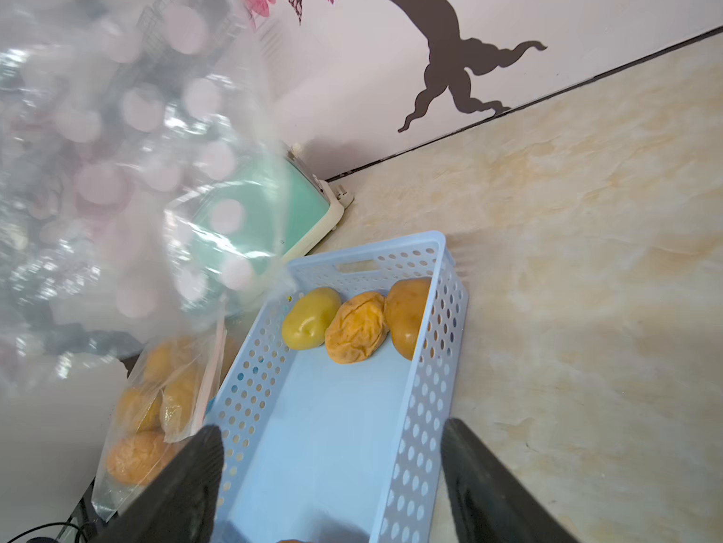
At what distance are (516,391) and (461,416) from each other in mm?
48

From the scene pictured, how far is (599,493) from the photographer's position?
0.710ft

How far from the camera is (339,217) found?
58.3 centimetres

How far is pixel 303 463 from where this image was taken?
0.347m

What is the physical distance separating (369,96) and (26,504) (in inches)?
37.52

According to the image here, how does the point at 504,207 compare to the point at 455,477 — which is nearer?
the point at 455,477

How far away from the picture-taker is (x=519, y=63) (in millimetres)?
481

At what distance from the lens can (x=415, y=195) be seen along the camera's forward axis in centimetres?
51.4

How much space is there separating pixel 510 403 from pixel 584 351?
0.219 ft

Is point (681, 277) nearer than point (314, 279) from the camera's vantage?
Yes

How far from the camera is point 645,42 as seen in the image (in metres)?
0.420

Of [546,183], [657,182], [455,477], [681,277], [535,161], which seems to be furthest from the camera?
[535,161]

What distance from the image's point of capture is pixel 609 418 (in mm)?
234

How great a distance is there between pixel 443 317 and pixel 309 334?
18.9 cm

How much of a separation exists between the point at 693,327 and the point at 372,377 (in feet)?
0.834

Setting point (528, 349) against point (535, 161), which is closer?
point (528, 349)

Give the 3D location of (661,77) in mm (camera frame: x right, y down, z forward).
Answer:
(321, -195, 368)

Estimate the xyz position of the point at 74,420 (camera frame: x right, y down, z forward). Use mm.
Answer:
(-578, 281, 594)

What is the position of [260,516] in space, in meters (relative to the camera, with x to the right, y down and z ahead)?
(-0.111, 0.245, 0.340)

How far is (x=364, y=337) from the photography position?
0.351m

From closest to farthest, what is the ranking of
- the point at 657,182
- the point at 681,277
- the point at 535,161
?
1. the point at 681,277
2. the point at 657,182
3. the point at 535,161

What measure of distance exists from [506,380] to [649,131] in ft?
0.901

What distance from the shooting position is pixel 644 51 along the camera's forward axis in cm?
42.6
